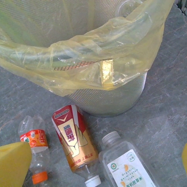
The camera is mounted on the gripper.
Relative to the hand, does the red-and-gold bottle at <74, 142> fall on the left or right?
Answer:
Left
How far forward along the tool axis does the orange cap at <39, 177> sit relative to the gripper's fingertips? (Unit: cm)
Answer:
14.5 cm
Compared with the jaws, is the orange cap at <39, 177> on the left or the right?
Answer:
Left
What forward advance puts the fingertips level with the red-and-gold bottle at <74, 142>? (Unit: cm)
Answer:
17.2 cm
